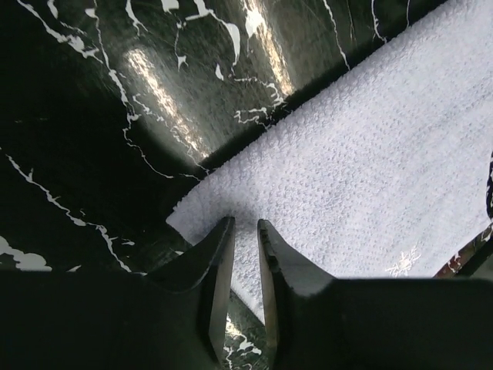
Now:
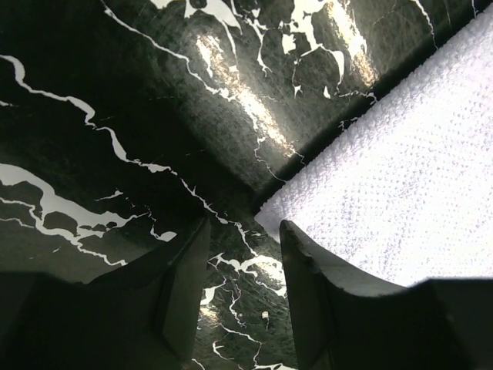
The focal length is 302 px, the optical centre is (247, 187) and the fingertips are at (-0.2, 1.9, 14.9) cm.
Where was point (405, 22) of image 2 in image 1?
[307, 11]
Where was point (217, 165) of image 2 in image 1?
[67, 143]
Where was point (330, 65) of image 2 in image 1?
[223, 39]
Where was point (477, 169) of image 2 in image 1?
[394, 187]
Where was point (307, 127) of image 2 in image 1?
[195, 111]
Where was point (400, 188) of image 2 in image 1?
[326, 198]
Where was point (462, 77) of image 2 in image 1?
[385, 88]
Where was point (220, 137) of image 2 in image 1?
[72, 106]
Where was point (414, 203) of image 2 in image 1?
[338, 215]
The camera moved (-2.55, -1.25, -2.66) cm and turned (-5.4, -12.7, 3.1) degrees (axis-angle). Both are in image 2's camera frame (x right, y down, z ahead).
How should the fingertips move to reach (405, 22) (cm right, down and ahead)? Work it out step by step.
In image 1: (307, 11)
Lens distortion: small
Without the rotation = (307, 11) rotated by (5.4, 12.7, -3.1) degrees = (376, -50)
Disparity in y = -50 - 22 = -72 px
Pixels from centre = -50 - 187 = -237 px
Depth = (focal length * move down - pixels from centre * move ahead) / disparity = (302 * (-1.25) - (-237) * (-2.66)) / (-72) = (-377.5 - 630.42) / (-72) = -1007.92 / (-72) = 14.0 cm
Right of the camera ≈ 7.4 cm
Down from the camera ≈ -7.8 cm
Offset = (right, down, depth) - fingertips = (7.4, -7.8, 14.0) - (-0.2, 1.9, 14.9) = (7.6, -9.7, -0.9) cm
Between the fingers? no
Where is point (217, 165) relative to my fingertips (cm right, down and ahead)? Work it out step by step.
In image 1: (67, 143)
Lens distortion: small
Without the rotation = (67, 143) rotated by (5.4, 12.7, -3.1) degrees = (144, 127)
Disparity in x = 144 - 217 = -73 px
Pixels from centre = 144 - 247 = -103 px
Depth = (focal length * move right - pixels from centre * move ahead) / disparity = (302 * (-2.55) - (-103) * (-2.66)) / (-73) = (-770.1 - 273.98) / (-73) = -1044.08 / (-73) = 14.3 cm
Right of the camera = (x - centre x) * depth / focal length = (217 - 247) * 14.3 / 302 = -1.4 cm
Down from the camera = (y - centre y) * depth / focal length = (165 - 187) * 14.3 / 302 = -1.0 cm
Offset = (right, down, depth) - fingertips = (-1.4, -1.0, 14.3) - (-0.2, 1.9, 14.9) = (-1.2, -2.9, -0.6) cm
Between the fingers? no
